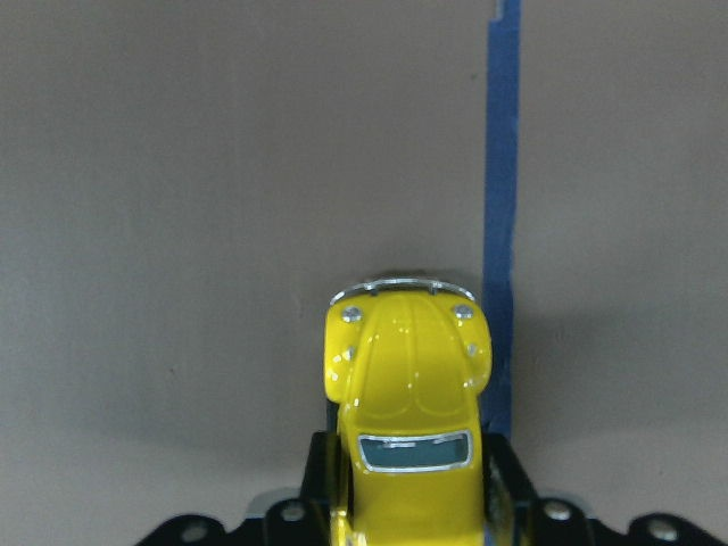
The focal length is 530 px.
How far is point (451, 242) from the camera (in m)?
0.16
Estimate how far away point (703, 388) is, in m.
0.18
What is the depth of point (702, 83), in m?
0.16
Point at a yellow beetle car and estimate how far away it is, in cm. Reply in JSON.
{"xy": [407, 340], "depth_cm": 14.0}
